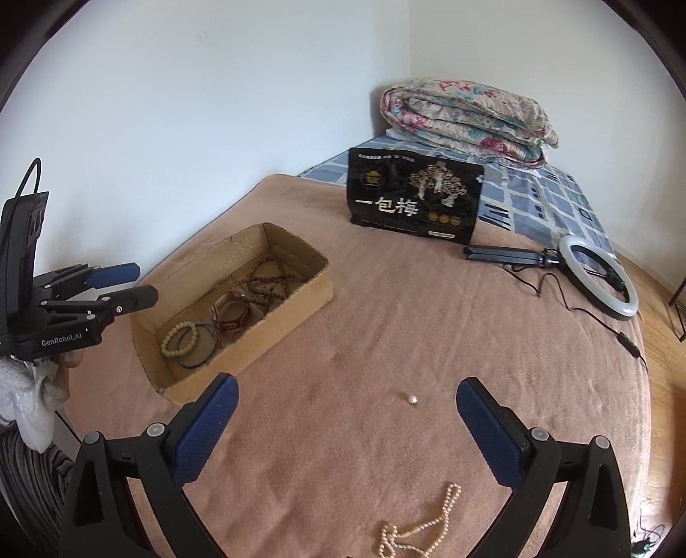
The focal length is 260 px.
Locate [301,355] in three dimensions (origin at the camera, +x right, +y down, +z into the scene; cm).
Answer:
(-5.2, 6.8, 30.9)

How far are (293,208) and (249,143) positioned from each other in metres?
0.224

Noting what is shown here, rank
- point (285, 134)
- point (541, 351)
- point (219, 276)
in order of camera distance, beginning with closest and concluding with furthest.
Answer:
point (541, 351)
point (219, 276)
point (285, 134)

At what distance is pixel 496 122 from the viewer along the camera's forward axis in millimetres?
722

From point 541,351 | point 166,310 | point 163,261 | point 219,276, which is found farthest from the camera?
point 163,261

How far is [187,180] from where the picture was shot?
0.446 m

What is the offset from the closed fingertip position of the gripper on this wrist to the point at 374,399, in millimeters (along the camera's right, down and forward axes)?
(31, 72, 139)

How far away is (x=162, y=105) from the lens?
0.307m

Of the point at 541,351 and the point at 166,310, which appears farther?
the point at 166,310

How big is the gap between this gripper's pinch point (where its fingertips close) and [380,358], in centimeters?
18.1

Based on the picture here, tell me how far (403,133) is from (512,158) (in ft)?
1.548

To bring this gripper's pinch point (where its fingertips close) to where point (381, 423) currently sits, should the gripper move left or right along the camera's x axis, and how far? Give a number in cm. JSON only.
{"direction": "right", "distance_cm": 3.7}

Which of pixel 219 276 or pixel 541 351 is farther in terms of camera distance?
pixel 219 276

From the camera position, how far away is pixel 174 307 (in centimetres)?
34.3

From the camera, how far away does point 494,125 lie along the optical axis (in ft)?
2.410

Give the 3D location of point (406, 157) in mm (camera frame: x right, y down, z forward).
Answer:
(102, -231, 383)

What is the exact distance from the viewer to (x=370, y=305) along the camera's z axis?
1.172 ft

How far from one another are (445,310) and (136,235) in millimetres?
568

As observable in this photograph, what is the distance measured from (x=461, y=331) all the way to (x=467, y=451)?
0.157 metres

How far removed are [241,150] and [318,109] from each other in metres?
0.326

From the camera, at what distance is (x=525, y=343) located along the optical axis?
300 mm

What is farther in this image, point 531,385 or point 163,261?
point 163,261

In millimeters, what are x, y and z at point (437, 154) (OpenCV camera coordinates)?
(348, -543, 850)

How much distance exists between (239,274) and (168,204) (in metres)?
0.250

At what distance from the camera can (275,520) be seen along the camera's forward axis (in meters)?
0.182

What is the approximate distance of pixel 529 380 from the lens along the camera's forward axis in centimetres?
26.2

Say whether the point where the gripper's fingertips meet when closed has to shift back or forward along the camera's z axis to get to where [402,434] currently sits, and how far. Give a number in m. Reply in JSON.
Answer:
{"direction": "forward", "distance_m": 0.111}
